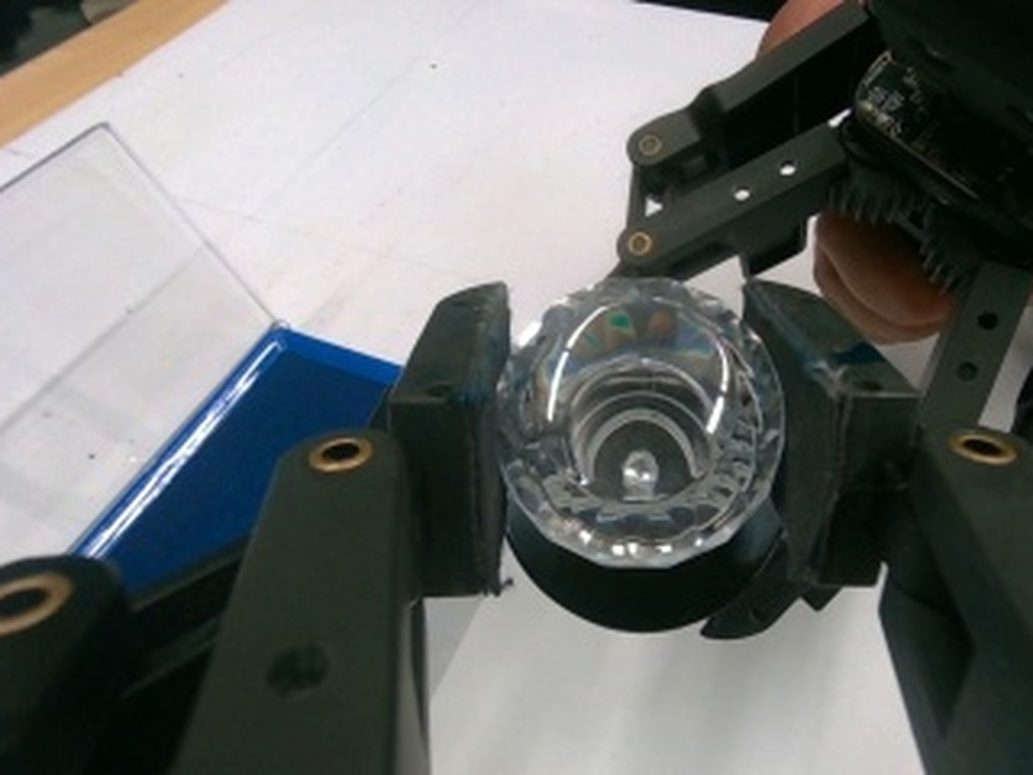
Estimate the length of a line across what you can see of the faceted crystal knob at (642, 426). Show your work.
True size ≈ 3.9 cm
Opposite edges: (642, 279), (642, 569)
Apparent size = 569 - 279 = 290 px
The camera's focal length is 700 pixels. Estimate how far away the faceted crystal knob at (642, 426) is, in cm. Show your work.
Depth = focal length * true size / apparent size = 700 * 3.9 / 290 = 9.4 cm
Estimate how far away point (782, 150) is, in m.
0.144
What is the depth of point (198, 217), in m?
0.323
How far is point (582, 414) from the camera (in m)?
0.094
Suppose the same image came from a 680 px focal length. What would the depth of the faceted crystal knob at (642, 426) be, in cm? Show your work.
Depth = focal length * true size / apparent size = 680 * 3.9 / 290 = 9.1 cm
